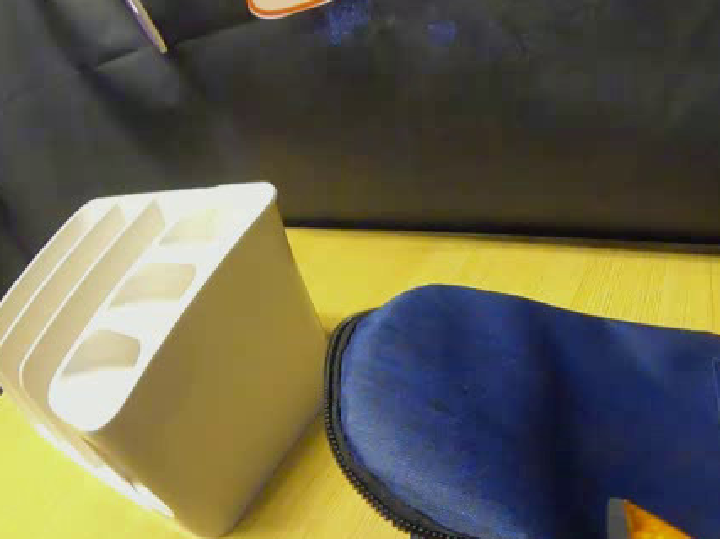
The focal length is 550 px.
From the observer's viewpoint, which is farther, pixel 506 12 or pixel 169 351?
pixel 506 12

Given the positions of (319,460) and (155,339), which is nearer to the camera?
(155,339)

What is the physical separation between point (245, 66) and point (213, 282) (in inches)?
14.28

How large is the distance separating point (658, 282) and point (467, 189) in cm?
22.6

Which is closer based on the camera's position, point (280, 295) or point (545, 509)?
point (545, 509)

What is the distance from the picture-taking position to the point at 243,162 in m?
0.70

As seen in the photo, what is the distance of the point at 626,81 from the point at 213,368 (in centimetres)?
40.0

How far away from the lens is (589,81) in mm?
402

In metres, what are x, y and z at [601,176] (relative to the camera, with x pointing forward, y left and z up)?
(0.460, -0.219, 0.102)

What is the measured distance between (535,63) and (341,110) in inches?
8.68

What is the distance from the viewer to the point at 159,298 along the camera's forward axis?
0.39 meters

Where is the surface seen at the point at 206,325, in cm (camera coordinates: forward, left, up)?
(34.2, 10.2, -3.8)

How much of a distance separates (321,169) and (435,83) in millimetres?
206

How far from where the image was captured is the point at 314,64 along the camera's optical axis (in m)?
0.54

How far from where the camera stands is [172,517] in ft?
1.20

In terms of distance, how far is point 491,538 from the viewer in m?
0.10

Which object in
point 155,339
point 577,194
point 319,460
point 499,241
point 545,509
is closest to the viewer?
point 545,509

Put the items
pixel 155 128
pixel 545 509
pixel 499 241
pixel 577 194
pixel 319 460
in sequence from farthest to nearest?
pixel 155 128
pixel 499 241
pixel 577 194
pixel 319 460
pixel 545 509

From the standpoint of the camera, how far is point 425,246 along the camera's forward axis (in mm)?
619

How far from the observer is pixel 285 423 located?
0.42 meters

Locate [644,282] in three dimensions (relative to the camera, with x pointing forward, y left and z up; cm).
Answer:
(44.4, -25.9, -1.2)

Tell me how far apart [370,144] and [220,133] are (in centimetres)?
23.6

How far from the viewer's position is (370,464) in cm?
12.4
